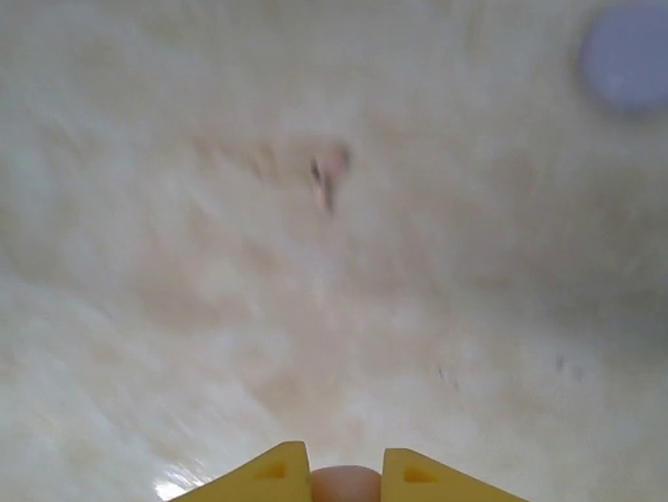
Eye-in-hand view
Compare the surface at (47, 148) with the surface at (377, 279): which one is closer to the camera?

surface at (377, 279)

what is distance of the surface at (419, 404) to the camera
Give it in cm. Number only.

22.8

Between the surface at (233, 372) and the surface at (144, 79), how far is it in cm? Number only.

17.1

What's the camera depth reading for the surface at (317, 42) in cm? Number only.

27.3

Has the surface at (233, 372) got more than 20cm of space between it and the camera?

yes

